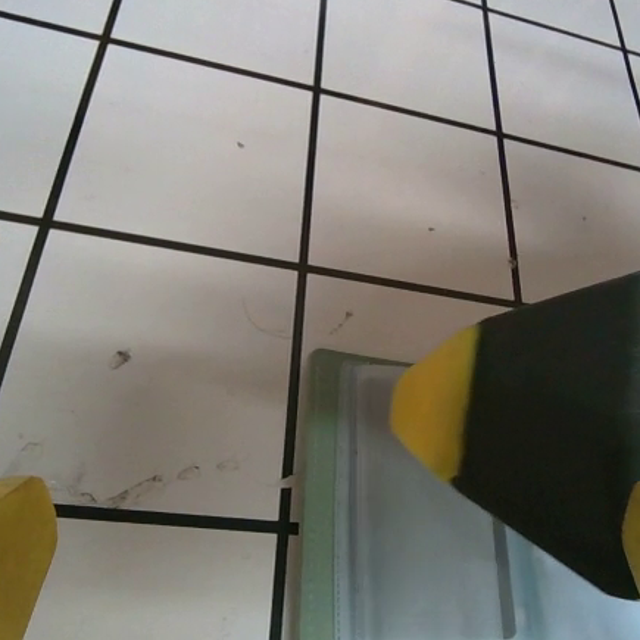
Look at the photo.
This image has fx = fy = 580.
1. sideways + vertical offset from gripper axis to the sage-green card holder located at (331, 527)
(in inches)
You'd move 0.1 in left and 3.3 in down.
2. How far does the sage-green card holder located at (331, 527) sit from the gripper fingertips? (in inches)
4.4 in in a straight line.
